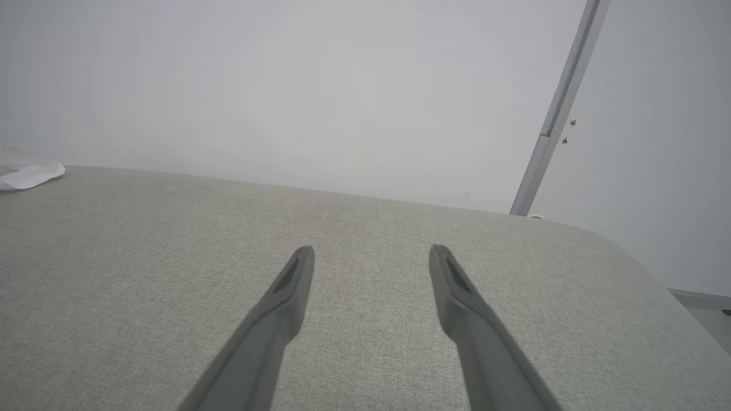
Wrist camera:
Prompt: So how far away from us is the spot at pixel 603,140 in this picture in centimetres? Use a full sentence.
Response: As far as I can tell, the spot at pixel 603,140 is 60 centimeters from the camera.

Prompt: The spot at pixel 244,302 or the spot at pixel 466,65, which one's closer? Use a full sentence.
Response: Measured from the camera, the closer of the spot at pixel 466,65 and the spot at pixel 244,302 is the spot at pixel 244,302.

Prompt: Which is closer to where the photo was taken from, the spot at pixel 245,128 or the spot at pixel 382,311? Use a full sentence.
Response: When the spot at pixel 245,128 and the spot at pixel 382,311 are compared by distance to the camera, the closer is the spot at pixel 382,311.

